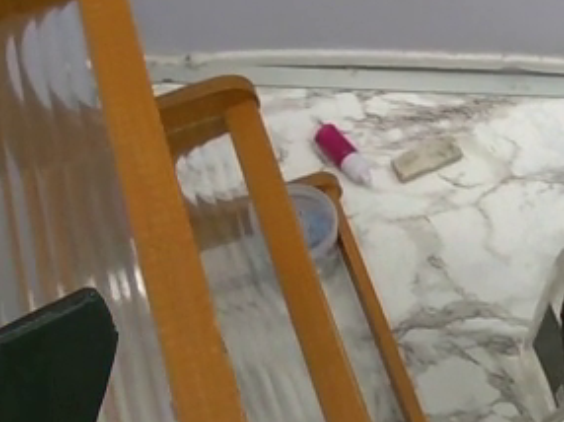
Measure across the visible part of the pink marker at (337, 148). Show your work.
True size ~ 6.0 cm
Edges: (318, 129), (371, 182)
Apparent size = sqrt((371 - 318)**2 + (182 - 129)**2) = 75 px
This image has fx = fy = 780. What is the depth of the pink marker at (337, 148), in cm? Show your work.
Distance = focal length * true size / apparent size = 780 * 6.0 / 75 = 62.4 cm
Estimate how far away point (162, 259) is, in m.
0.259
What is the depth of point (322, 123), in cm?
64.2
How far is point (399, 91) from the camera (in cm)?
65.7
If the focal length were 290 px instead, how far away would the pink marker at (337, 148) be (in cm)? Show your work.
Distance = focal length * true size / apparent size = 290 * 6.0 / 75 = 23.2 cm
